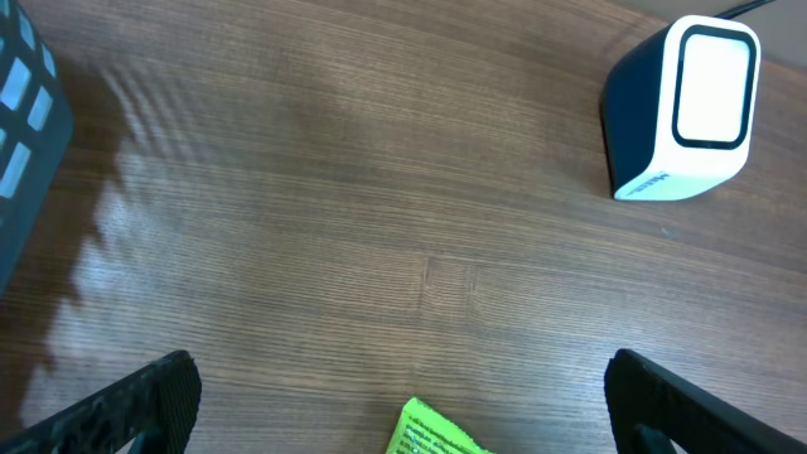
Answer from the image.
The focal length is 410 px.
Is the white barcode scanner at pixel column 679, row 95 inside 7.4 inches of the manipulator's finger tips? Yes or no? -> no
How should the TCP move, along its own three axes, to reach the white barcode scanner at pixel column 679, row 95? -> It's 19.6 centimeters to the right, 3.0 centimeters up and 23.2 centimeters forward in the gripper's frame.
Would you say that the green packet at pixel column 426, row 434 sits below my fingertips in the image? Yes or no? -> Yes.
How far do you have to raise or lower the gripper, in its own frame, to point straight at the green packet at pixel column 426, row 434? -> The TCP, moving up or down in gripper coordinates to center on the green packet at pixel column 426, row 434, needs to go 16.0 centimeters down.
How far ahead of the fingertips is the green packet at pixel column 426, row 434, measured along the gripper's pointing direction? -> Roughly 10.5 centimeters ahead of the tips.
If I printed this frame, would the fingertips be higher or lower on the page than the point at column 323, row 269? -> In the frame, the fingertips appear lower than the point at column 323, row 269.
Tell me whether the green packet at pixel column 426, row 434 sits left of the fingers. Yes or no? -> no
